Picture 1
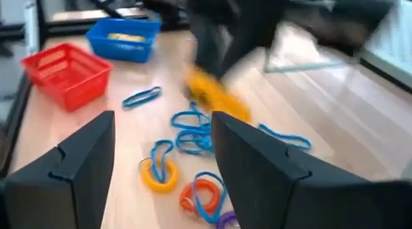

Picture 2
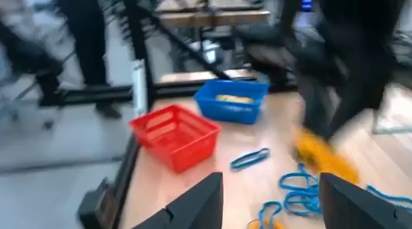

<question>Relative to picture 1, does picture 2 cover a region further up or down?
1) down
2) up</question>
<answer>2</answer>
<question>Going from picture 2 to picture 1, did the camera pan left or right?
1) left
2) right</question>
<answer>2</answer>
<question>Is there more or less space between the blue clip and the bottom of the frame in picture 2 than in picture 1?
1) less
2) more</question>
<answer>1</answer>
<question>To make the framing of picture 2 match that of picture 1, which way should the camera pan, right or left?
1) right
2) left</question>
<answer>1</answer>
